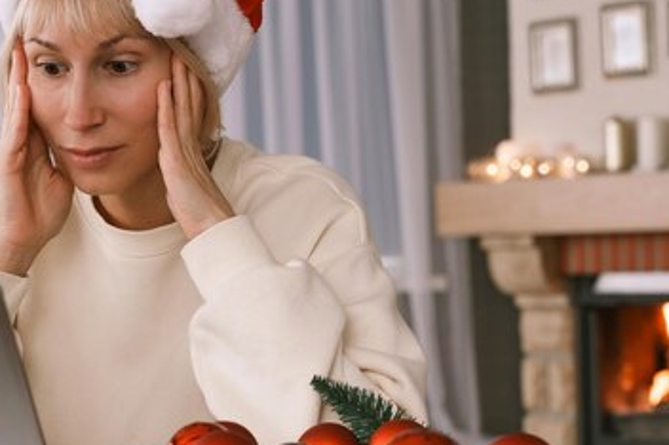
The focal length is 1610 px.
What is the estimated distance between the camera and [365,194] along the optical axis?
200 inches

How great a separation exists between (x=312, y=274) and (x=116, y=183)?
0.77 ft

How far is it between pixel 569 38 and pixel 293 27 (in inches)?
37.6

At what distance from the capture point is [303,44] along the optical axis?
510cm

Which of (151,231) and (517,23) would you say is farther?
(517,23)

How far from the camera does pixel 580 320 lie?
4.43m

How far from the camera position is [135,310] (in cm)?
158

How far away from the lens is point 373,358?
4.56 feet

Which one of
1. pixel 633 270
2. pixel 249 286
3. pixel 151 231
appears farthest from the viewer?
pixel 633 270

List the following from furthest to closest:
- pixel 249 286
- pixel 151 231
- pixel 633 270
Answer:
pixel 633 270, pixel 151 231, pixel 249 286

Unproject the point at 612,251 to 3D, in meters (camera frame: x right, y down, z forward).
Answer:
(0.74, 0.08, 4.31)

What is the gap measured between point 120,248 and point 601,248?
290cm

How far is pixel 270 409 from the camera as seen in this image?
1320mm

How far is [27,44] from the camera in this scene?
1494 mm

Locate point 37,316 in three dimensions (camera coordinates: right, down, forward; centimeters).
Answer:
(-29, 9, 156)

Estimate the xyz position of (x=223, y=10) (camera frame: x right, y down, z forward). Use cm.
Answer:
(-11, -21, 157)

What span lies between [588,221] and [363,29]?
1186mm

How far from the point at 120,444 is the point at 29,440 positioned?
717 mm

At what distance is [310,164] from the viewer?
66.2 inches

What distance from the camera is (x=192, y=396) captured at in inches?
61.2

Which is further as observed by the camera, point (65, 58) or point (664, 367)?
point (664, 367)

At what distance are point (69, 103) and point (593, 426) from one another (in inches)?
124

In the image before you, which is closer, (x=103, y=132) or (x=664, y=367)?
(x=103, y=132)
